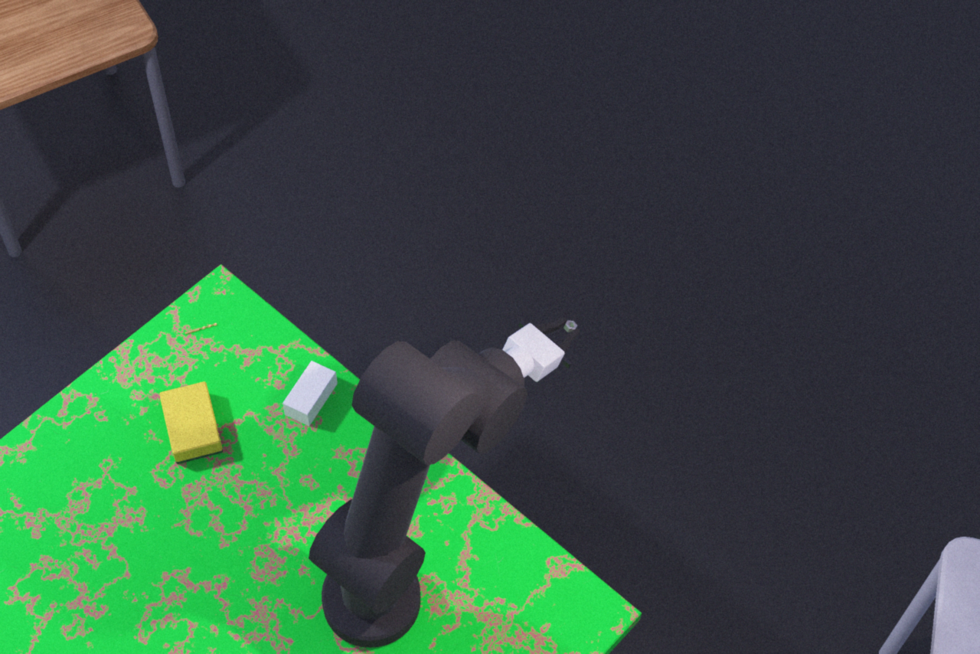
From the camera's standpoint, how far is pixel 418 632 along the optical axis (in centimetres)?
215.5

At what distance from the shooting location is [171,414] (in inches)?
90.34

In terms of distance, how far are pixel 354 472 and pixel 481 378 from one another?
383 mm

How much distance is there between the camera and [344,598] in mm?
2115

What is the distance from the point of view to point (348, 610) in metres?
2.132

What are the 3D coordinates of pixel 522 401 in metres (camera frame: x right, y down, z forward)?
(0.044, 0.100, 2.045)

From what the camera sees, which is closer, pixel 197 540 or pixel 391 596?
pixel 391 596

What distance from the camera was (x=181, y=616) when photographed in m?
2.158

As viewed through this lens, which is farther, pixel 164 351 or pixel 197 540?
pixel 164 351

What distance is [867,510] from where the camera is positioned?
2966 mm

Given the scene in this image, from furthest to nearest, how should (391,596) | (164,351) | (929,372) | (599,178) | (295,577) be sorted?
(599,178) > (929,372) > (164,351) > (295,577) > (391,596)

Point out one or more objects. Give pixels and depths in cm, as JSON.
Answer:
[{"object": "sponge", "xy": [191, 423], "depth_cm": 228.8}]

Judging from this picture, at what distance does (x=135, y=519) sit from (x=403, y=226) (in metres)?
1.231

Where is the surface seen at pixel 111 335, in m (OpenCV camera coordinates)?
(-0.781, 0.018, 3.139)

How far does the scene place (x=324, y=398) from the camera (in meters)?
2.342

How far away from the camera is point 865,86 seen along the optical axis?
140.49 inches

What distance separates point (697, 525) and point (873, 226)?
85.2 centimetres

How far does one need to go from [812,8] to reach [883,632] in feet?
5.248
